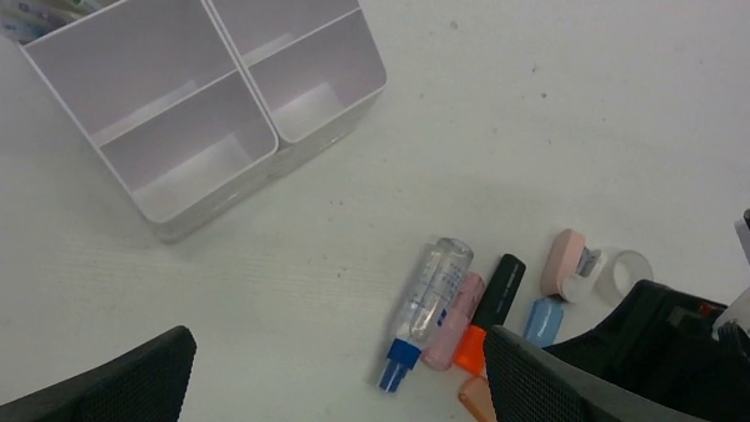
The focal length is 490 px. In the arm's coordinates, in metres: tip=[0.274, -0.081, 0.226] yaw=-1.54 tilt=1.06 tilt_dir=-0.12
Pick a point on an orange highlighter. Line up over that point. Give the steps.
Orange highlighter: pixel (505, 280)
Spot straight below the gripper: (265, 368)
Offset right in the picture ≈ 0.193 m
Offset up in the picture ≈ 0.073 m
Picture right, in the arm's axes = (cos(yaw), sin(yaw)) = (cos(-1.54), sin(-1.54)) = (0.031, -1.000)
Picture up, in the arm's axes = (-sin(yaw), cos(yaw)) = (1.000, 0.031)
Move = offset right × picture right + offset up × picture up = 0.193 × (0.031, -1.000) + 0.073 × (1.000, 0.031) = (0.079, -0.191) m
Target = tip + move = (0.274, -0.081) + (0.079, -0.191) = (0.353, -0.272) m
Length of the move = √(0.079² + (-0.191)²) = 0.207 m
Lined up to begin with (within 0.02 m)? 0.207 ≥ 0.02, so no
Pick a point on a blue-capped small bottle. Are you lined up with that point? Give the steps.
Blue-capped small bottle: pixel (442, 270)
Spot straight below the gripper: (265, 368)
Offset right in the picture ≈ 0.129 m
Offset up in the picture ≈ 0.074 m
Picture right, in the arm's axes = (cos(yaw), sin(yaw)) = (cos(-1.54), sin(-1.54)) = (0.031, -1.000)
Picture up, in the arm's axes = (-sin(yaw), cos(yaw)) = (1.000, 0.031)
Move = offset right × picture right + offset up × picture up = 0.129 × (0.031, -1.000) + 0.074 × (1.000, 0.031) = (0.078, -0.127) m
Target = tip + move = (0.274, -0.081) + (0.078, -0.127) = (0.352, -0.208) m
Length of the move = √(0.078² + (-0.127)²) = 0.149 m
Lined up (within 0.02 m)? 0.149 ≥ 0.02, so no
